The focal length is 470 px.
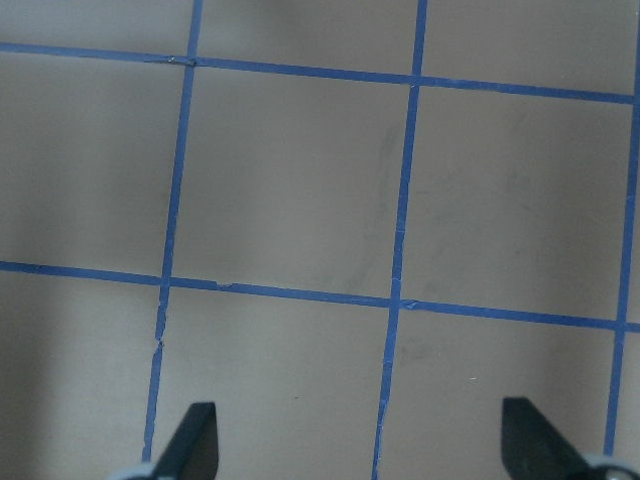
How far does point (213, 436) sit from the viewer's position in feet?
0.47

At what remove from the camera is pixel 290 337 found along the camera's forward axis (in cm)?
49.1

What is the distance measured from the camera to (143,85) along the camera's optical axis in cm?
50.4

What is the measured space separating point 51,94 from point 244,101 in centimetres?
21.0

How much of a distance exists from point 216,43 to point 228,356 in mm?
334

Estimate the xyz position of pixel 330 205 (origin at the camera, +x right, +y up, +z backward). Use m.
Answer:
(0.011, 0.037, -0.494)

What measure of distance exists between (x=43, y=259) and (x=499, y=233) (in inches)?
19.05

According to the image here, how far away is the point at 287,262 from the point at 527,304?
0.833 ft

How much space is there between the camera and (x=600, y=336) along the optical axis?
1.584 feet

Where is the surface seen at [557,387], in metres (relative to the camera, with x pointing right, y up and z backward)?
(0.247, -0.153, -0.483)

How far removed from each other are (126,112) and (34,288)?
21.3 cm

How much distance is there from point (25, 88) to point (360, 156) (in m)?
0.37

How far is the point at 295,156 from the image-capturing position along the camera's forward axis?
49.7cm

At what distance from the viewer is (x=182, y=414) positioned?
1.610 ft

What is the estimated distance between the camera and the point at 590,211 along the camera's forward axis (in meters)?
0.49

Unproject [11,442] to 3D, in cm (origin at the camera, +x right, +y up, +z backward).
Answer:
(-32.8, -21.5, -49.4)

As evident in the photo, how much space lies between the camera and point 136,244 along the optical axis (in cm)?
49.8

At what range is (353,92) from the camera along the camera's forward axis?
49.8 cm
